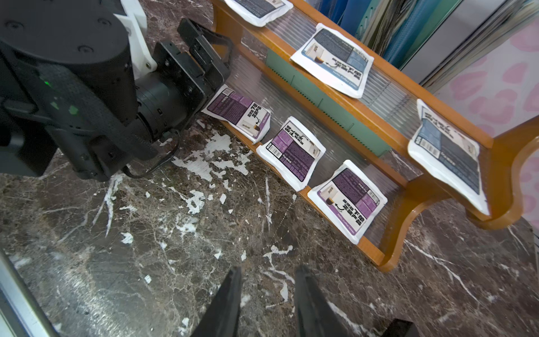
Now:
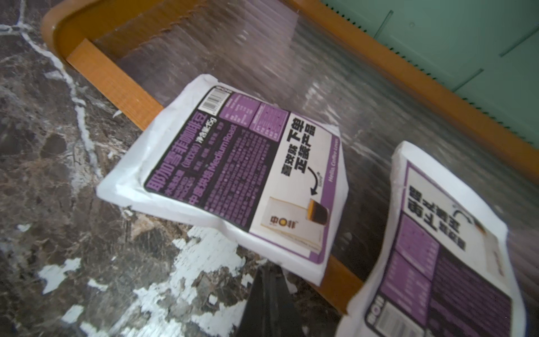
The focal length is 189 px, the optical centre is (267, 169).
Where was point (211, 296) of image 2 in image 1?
[219, 156]
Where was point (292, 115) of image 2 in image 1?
[253, 102]
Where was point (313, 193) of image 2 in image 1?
[256, 123]
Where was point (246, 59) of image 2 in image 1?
[238, 85]
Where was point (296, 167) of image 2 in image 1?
[252, 115]
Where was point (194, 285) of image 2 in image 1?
[213, 151]
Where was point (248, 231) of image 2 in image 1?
[235, 125]
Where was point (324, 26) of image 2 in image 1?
[272, 78]
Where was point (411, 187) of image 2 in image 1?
[288, 125]
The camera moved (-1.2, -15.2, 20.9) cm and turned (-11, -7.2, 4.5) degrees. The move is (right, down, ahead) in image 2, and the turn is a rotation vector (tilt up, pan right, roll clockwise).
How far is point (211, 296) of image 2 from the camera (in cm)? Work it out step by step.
Same point in image 1: (219, 156)
Lens distortion: small, but non-square pixels can throw off triangulation
Estimated depth ≈ 11.7 cm
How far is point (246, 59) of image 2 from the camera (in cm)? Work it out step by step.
Same point in image 1: (238, 85)
Lens distortion: small, but non-square pixels can throw off triangulation
Estimated depth ≈ 17.4 cm
